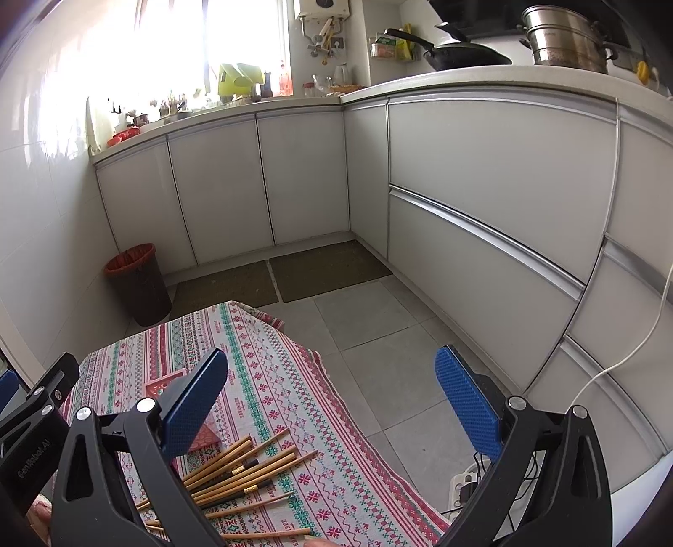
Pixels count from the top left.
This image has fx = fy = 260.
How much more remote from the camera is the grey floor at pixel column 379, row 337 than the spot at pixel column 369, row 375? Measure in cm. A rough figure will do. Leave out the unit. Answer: 13
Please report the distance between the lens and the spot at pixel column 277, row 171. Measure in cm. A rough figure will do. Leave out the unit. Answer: 107
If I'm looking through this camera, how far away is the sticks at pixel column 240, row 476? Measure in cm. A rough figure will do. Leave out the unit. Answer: 25
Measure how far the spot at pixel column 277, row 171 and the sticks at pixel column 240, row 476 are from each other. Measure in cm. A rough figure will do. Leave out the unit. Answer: 111
